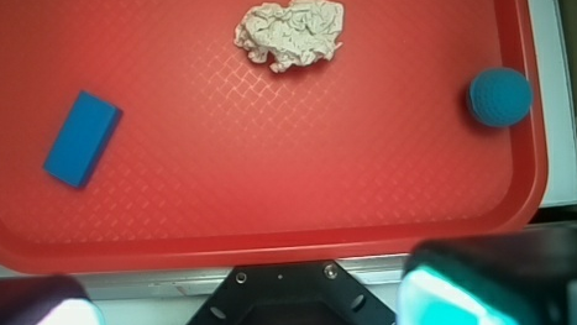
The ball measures four centimetres across.
